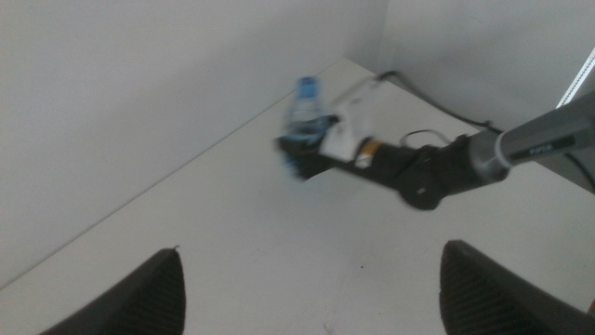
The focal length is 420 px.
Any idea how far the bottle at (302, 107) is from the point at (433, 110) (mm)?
~377 mm
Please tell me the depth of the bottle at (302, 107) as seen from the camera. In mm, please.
~543 mm
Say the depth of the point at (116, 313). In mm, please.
~83 mm
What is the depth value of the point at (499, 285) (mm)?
~90 mm
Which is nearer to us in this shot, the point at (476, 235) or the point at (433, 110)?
the point at (476, 235)
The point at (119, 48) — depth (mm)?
~527 mm
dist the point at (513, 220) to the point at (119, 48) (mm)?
~617 mm
